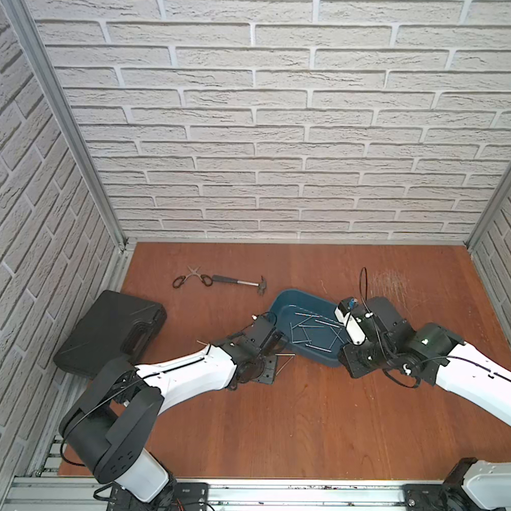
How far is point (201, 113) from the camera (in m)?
0.934
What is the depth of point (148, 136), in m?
0.981
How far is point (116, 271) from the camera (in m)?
1.186
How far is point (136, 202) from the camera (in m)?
1.154
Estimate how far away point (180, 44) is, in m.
0.807
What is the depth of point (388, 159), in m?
1.039
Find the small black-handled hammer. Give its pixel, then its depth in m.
(261, 285), 1.103 m
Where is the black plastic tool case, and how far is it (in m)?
(115, 322), 0.965 m
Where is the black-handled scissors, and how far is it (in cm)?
(178, 282), 112.0 cm
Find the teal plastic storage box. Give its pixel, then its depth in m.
(313, 327), 1.022 m
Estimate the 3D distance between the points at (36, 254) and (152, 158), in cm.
39.8
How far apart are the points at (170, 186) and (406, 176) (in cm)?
70.4
